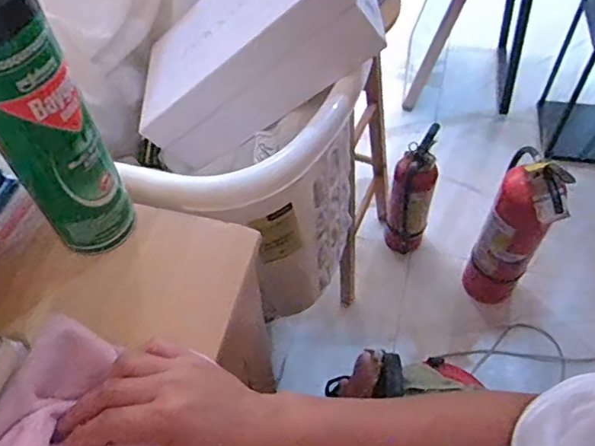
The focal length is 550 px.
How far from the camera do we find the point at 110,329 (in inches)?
15.92

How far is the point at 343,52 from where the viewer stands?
59.8 cm

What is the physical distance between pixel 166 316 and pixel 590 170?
170.4 cm

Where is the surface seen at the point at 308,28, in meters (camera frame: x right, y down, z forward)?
(0.011, -0.208, 0.585)

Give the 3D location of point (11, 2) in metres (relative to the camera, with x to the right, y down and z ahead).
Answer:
(-0.153, -0.118, 0.291)

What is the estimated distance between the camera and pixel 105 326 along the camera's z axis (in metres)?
0.405

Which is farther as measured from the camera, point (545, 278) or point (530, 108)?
point (530, 108)

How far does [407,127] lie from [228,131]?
1376mm

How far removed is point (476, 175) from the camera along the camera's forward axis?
175.2 centimetres

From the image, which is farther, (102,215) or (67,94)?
(102,215)

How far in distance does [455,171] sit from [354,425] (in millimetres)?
1466

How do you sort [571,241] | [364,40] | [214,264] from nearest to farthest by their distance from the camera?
1. [214,264]
2. [364,40]
3. [571,241]

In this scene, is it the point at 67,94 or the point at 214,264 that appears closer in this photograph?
the point at 67,94

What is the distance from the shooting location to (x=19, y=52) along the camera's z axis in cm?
30.0

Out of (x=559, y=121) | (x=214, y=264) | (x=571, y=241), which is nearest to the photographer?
(x=214, y=264)

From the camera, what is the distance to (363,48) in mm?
591

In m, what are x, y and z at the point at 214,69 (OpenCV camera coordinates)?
(-0.094, -0.175, 0.621)

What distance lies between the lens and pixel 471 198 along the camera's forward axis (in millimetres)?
1676

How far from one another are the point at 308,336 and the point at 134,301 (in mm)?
1006

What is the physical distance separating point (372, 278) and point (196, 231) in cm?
107.5

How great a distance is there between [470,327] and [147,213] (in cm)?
114.9

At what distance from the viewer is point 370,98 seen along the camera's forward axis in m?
1.204

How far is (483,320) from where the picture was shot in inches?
56.45
